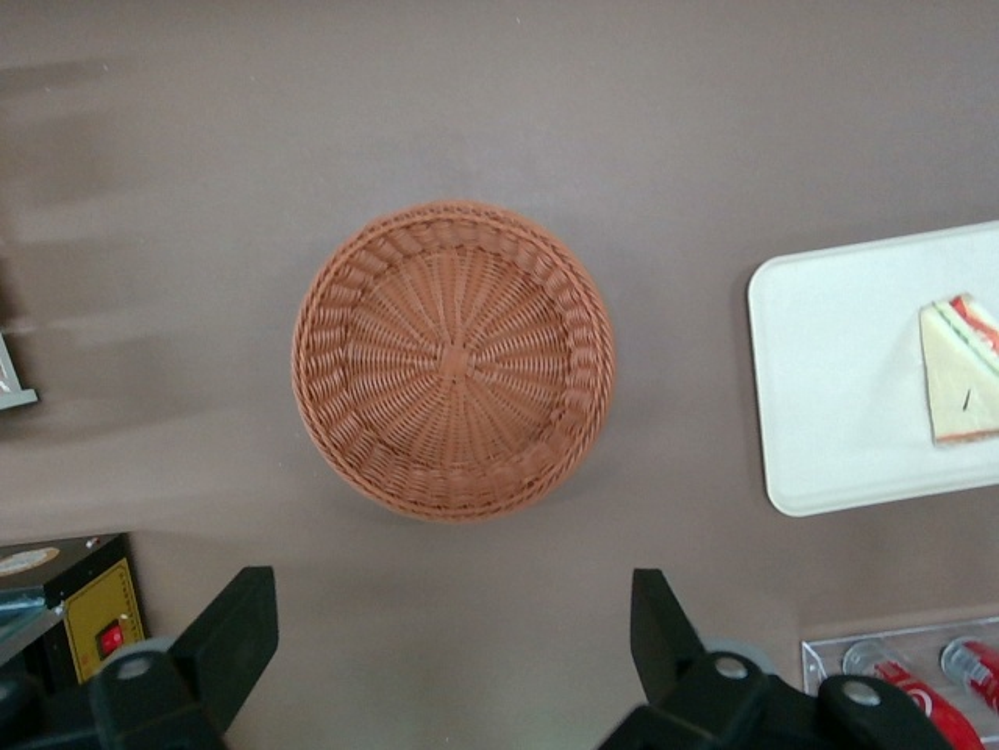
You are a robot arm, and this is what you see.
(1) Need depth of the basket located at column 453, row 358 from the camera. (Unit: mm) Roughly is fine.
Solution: about 590 mm
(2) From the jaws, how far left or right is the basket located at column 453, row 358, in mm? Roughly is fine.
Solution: left 34 mm
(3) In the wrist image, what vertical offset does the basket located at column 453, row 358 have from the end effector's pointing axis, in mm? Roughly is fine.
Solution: up 5 mm
